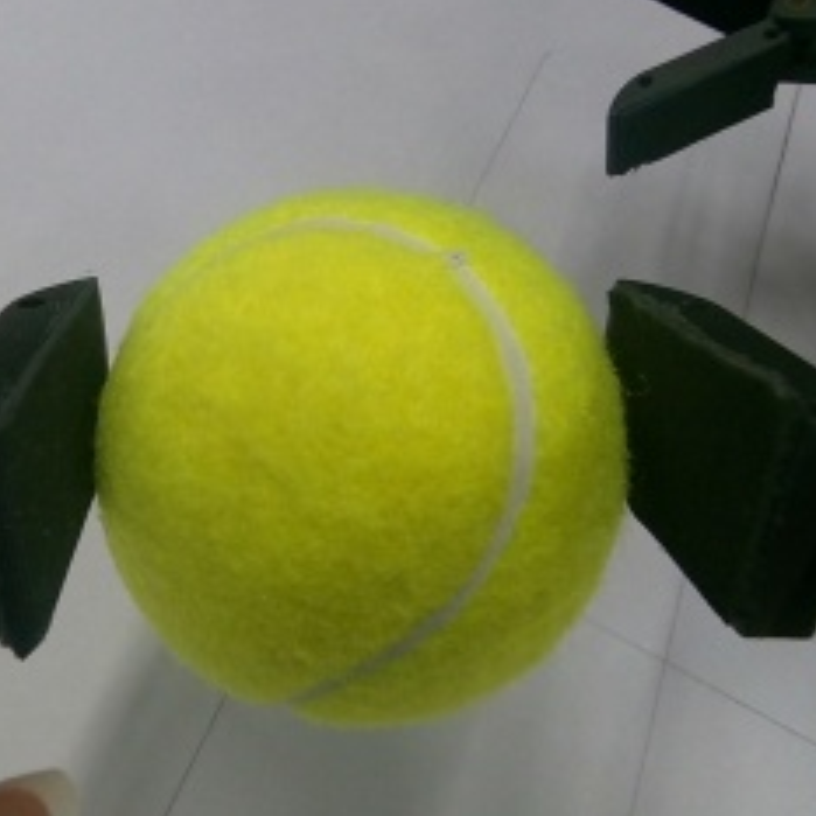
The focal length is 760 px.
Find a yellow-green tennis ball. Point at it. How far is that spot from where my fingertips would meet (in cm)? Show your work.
Where the fingertips would meet: pixel (338, 366), depth ≈ 10.8 cm
Yellow-green tennis ball: pixel (362, 425), depth ≈ 6.8 cm
Ahead = object depth - fingertip depth = 6.8 - 10.8 = -4.0 cm
Right of the fingertips ≈ 0.0 cm
Down from the fingertips ≈ 0.7 cm
Total distance = √(ahead² + right² + down²) = √((-4.0)² + 0.0² + 0.7²) = 4.1 cm
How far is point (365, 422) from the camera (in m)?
0.068
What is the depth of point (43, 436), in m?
0.084
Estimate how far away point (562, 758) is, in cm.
17.0
